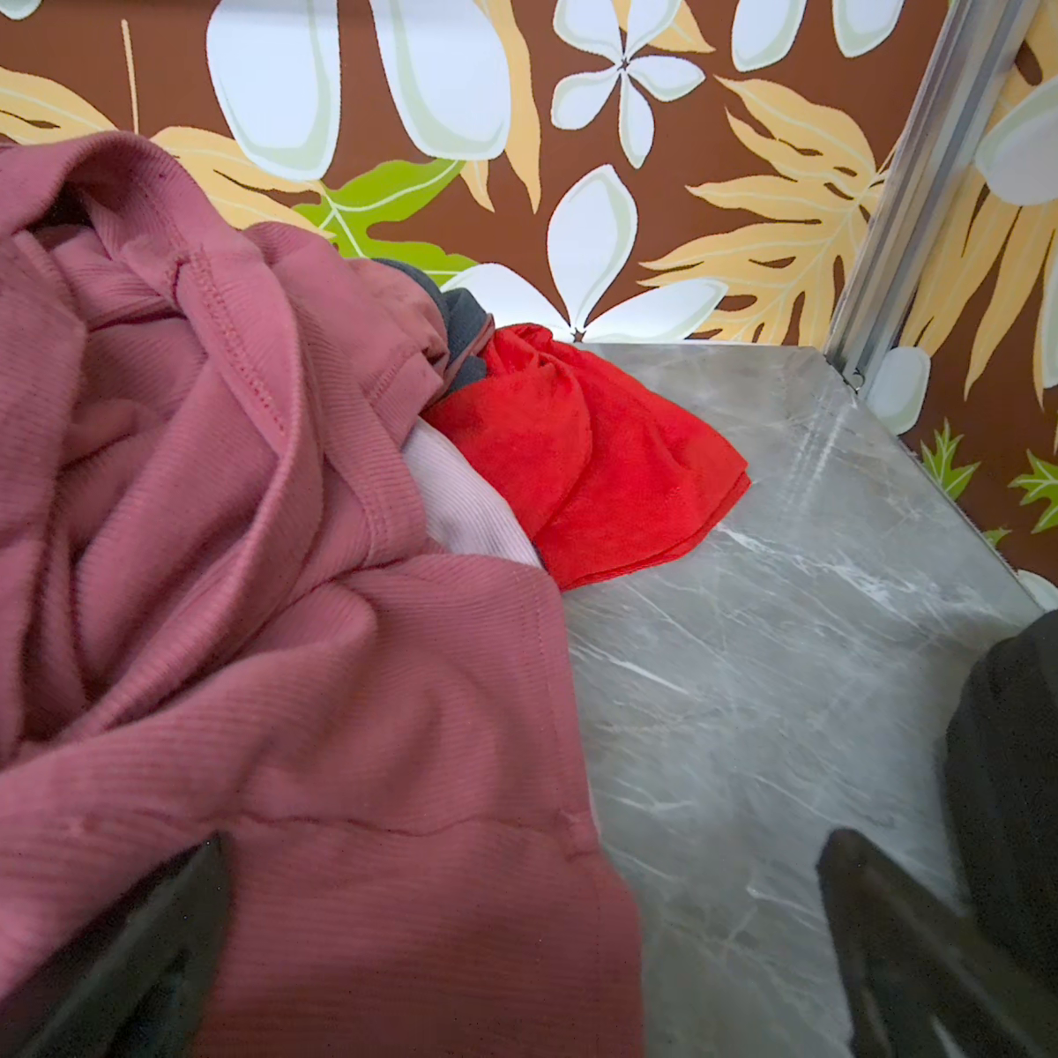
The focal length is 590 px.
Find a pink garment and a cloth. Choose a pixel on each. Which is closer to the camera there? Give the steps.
Pink garment: pixel (72, 614), depth ≈ 10.1 cm
Cloth: pixel (619, 479), depth ≈ 30.0 cm
Depths: 10.1 < 30.0
Closer to the camera: pink garment
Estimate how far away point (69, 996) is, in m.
0.062
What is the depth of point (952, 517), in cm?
31.4
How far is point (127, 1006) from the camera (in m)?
0.071
